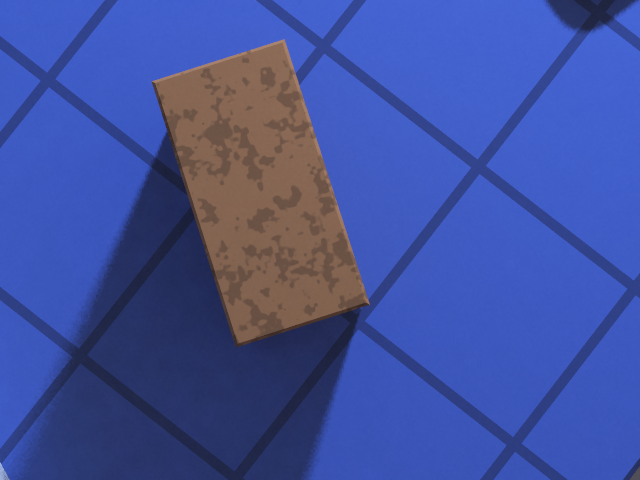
| est. length of the box (centimeters) | 6.9 |
| the box physical width (centimeters) | 3.4 |
| range to the box (centimeters) | 33.9 |
